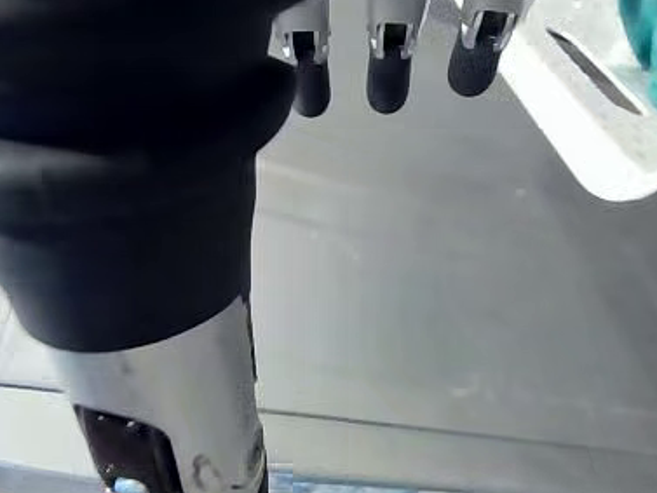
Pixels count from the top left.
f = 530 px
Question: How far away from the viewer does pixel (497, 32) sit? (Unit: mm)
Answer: 159

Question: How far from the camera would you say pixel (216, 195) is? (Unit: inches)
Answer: 2.4

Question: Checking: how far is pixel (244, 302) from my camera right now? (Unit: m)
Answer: 0.081

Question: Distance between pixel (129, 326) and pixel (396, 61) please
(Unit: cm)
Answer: 15.3

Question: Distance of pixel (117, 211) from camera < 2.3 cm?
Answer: no

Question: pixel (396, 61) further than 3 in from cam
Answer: yes

